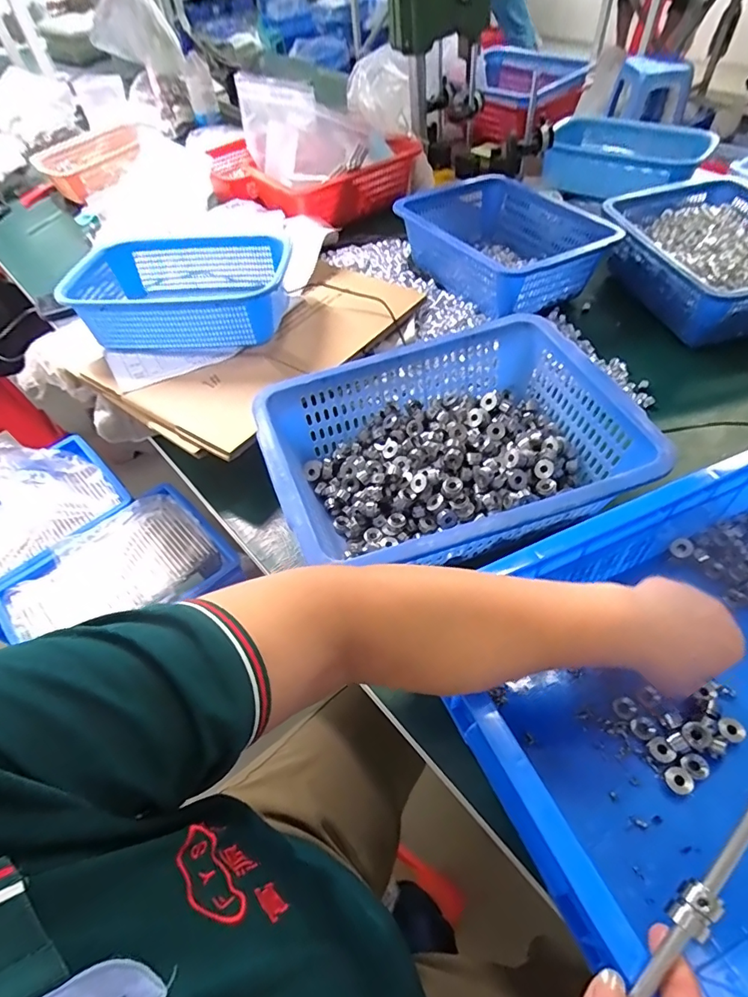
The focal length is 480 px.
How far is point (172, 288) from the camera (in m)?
0.64
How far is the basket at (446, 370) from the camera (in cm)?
51.4
